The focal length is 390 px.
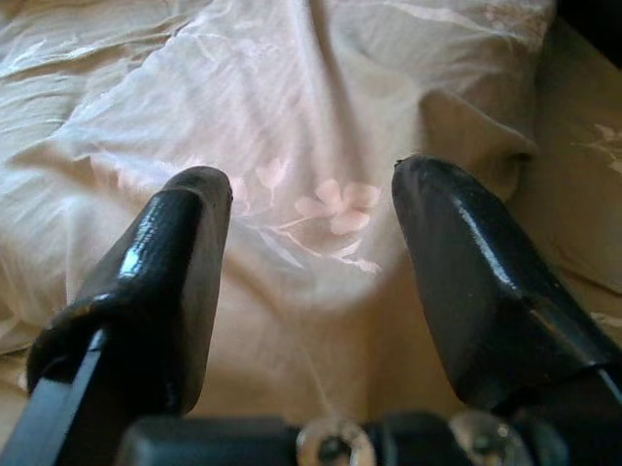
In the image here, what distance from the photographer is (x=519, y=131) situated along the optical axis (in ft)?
0.852

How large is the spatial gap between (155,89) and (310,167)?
0.638ft

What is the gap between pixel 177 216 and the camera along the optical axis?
6.6cm

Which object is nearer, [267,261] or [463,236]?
[463,236]

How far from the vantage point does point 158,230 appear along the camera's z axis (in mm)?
62

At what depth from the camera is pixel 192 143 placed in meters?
0.288

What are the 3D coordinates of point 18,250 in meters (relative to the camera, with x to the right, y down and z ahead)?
(-0.196, 0.014, 0.264)

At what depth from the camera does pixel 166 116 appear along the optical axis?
317 mm

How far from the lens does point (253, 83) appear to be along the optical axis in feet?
1.076

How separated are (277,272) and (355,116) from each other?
129 millimetres

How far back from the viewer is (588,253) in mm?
289

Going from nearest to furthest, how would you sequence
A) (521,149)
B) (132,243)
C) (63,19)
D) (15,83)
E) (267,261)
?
(132,243)
(267,261)
(521,149)
(15,83)
(63,19)

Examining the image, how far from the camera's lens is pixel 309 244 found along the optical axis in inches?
8.29

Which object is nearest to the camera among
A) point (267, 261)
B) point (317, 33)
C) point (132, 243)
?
point (132, 243)

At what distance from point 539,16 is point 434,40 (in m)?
0.093

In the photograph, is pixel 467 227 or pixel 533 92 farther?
pixel 533 92

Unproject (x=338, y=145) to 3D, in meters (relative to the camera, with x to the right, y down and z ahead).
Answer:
(0.020, -0.054, 0.247)

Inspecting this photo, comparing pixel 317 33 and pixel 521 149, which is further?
pixel 317 33

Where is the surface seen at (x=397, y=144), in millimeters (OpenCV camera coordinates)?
(53, -50, 224)

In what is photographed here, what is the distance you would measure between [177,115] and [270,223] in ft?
0.504

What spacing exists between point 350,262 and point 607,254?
227 millimetres

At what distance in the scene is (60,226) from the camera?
0.259 meters

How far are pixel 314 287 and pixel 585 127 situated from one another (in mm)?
347
